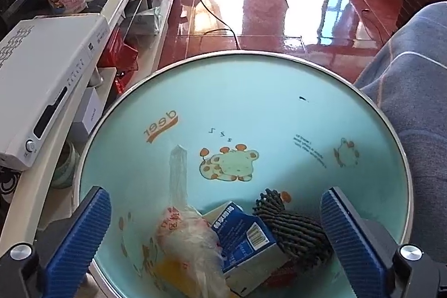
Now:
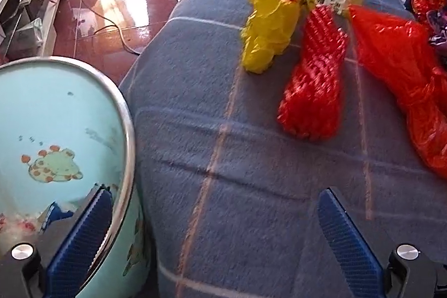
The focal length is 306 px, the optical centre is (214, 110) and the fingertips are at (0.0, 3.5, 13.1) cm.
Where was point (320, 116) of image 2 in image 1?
out of view
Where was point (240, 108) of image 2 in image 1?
out of view
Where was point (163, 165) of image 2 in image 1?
[444, 183]
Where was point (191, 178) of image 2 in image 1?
out of view
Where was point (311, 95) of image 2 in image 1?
out of view
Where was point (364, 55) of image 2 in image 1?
out of view
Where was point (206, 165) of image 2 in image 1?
out of view
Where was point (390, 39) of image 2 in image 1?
out of view
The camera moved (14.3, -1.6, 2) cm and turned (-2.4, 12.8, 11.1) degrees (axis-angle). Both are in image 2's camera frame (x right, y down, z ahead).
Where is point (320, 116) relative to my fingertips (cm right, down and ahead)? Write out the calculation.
Same point in image 1: out of view, so can't triangulate
Depth by eye ≈ 16.0 cm
Right of the camera ≈ 5.8 cm
Down from the camera ≈ 0.3 cm
Offset = (right, down, depth) - fingertips = (5.8, 0.3, 16.0) - (0.0, 3.5, 13.1) = (5.8, -3.2, 2.9) cm
Between the fingers? no
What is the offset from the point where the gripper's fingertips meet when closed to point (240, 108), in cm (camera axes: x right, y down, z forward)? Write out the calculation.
Same point in image 1: out of view, so can't triangulate
Depth by eye ≈ 18.6 cm
Right of the camera = (x - centre x) * depth / focal length = (240 - 214) * 18.6 / 306 = 1.6 cm
Down from the camera = (y - centre y) * depth / focal length = (108 - 110) * 18.6 / 306 = -0.1 cm
Offset = (right, down, depth) - fingertips = (1.6, -0.1, 18.6) - (0.0, 3.5, 13.1) = (1.6, -3.6, 5.5) cm
Between the fingers? no
